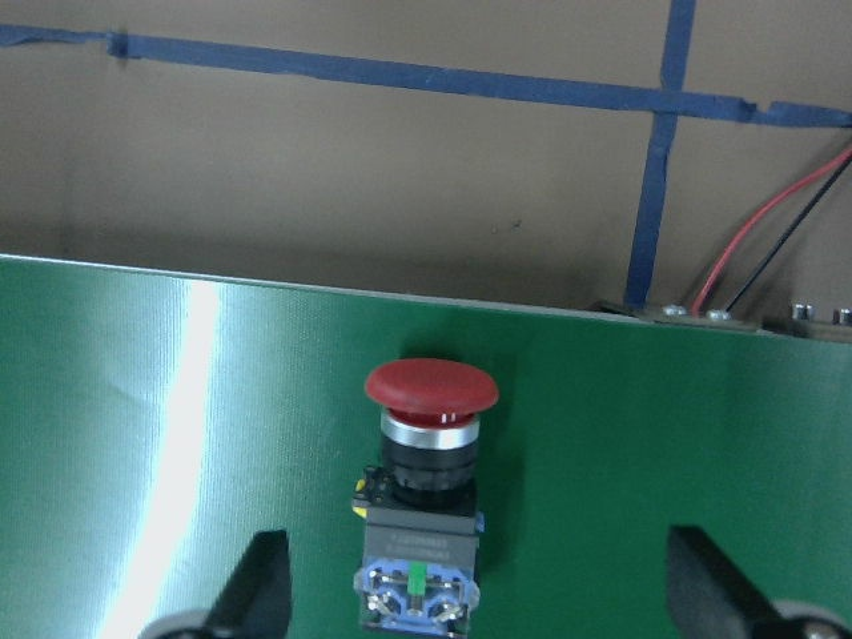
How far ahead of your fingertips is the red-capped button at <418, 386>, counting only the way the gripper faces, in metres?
Something like 0.027 metres.

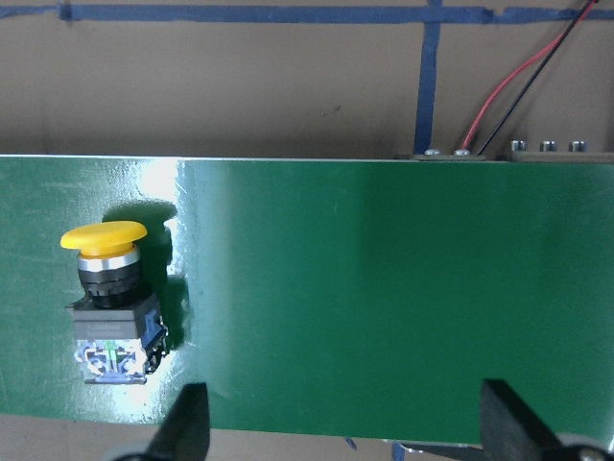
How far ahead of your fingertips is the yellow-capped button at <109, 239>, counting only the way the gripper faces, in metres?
Something like 0.061 metres.

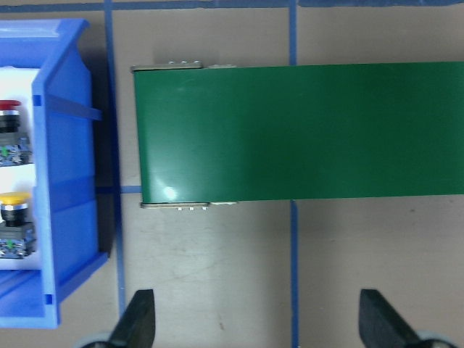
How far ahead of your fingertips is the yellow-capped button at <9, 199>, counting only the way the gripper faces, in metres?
Something like 0.238 metres.

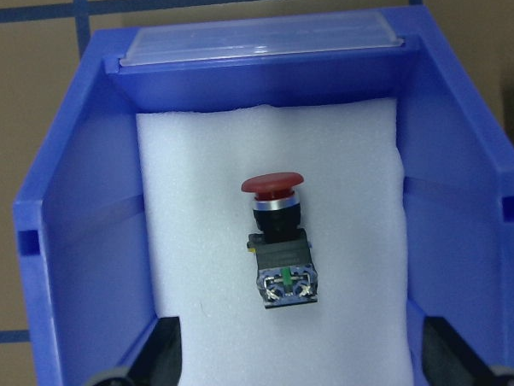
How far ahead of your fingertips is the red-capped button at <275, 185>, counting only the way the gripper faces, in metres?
Something like 0.073 metres.

